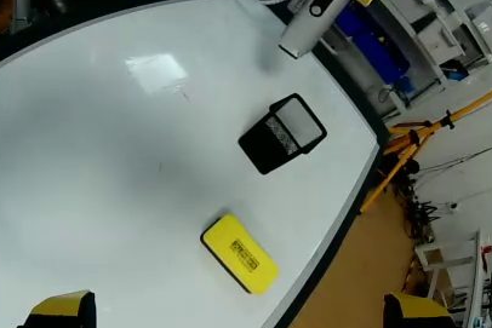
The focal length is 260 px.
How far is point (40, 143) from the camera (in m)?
0.252
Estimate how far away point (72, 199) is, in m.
0.258
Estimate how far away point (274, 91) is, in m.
0.484
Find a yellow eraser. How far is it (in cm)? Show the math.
Position in the image: (227, 239)
Edges: (226, 268), (256, 242)
Apparent span = sqrt((256 - 226)^2 + (268 - 242)^2) = 40 px
True span ≈ 5.1 cm
Depth = focal length * true span / apparent span = 260 * 5.1 / 40 = 33.1 cm
